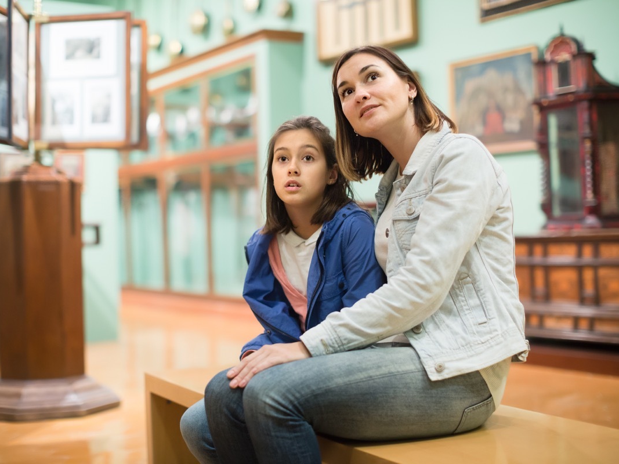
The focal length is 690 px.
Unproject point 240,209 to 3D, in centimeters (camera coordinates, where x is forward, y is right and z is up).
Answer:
(801, -80, 27)

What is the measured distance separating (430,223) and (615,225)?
11.2 feet

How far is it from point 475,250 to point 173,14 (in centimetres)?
881

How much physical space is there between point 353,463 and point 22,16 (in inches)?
116

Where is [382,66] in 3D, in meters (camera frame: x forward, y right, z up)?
(1.60, 0.17, 0.38)

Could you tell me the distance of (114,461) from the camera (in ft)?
8.46

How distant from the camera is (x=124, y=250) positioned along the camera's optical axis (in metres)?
10.5

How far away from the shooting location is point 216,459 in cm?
167

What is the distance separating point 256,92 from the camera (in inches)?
290

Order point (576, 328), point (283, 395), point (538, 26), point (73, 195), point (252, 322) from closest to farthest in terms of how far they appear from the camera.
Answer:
1. point (283, 395)
2. point (73, 195)
3. point (576, 328)
4. point (538, 26)
5. point (252, 322)

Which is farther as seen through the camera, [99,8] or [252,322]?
[99,8]

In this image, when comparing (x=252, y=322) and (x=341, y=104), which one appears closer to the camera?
(x=341, y=104)

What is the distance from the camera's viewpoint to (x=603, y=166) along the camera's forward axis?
4470 mm

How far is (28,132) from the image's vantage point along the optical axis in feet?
11.7

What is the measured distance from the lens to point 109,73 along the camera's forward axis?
3631mm

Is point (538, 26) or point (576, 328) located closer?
point (576, 328)

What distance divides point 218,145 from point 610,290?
5.17m

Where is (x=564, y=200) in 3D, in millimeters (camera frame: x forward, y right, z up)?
(4695, 1719, 210)

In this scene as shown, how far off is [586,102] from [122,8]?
299 inches

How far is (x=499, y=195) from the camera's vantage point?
148cm

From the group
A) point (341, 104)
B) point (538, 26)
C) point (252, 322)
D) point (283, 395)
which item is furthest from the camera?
point (252, 322)

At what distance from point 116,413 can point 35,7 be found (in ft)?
7.01

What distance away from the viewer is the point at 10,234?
3.43 m
